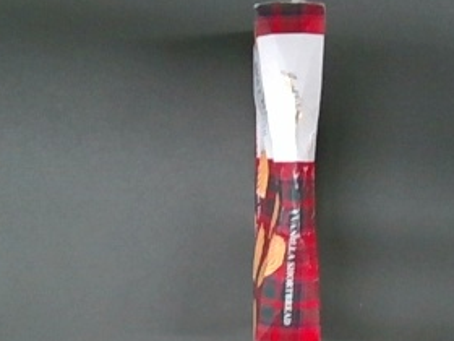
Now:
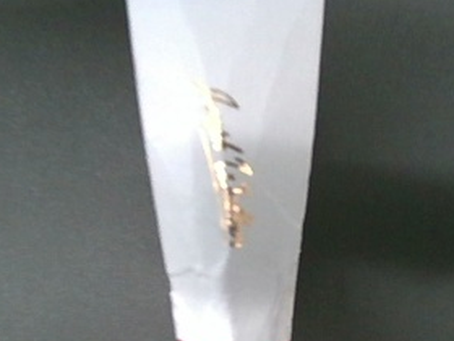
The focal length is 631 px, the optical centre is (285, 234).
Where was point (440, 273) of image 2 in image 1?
[382, 166]
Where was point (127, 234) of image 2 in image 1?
[229, 150]
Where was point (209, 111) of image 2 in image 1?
[287, 80]
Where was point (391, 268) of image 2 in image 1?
[358, 164]
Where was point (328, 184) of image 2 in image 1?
[326, 123]
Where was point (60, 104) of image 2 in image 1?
[197, 87]
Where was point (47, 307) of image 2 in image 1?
[190, 187]
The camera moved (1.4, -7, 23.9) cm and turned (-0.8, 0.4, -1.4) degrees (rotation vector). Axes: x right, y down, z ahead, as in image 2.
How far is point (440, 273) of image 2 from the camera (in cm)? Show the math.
Match in image 1: (382, 166)
Lens distortion: small
With the camera's turn undone = (382, 166) rotated by (0.8, -0.4, 1.4) degrees = (379, 159)
Shift in y = 159 - 273 = -114 px
Pixels from centre = 159 - 234 = -75 px
Depth = (focal length × move down - pixels from centre × move ahead) / shift = (631 × (-7) - (-75) × 23.9) / (-114) = (-4417 - (-1792.5)) / (-114) = -2624.5 / (-114) = 23.0 cm
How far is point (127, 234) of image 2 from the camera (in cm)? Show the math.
Match in image 1: (229, 150)
Lens distortion: small
With the camera's turn undone = (229, 150) rotated by (0.8, -0.4, 1.4) degrees = (227, 140)
Shift in x = 227 - 127 = 100 px
Pixels from centre = 227 - 285 = -58 px
Depth = (focal length × move right - pixels from centre × move ahead) / shift = (631 × 1.4 - (-58) × 23.9) / 100 = (883.4 - (-1386.2)) / 100 = 2269.6 / 100 = 22.7 cm
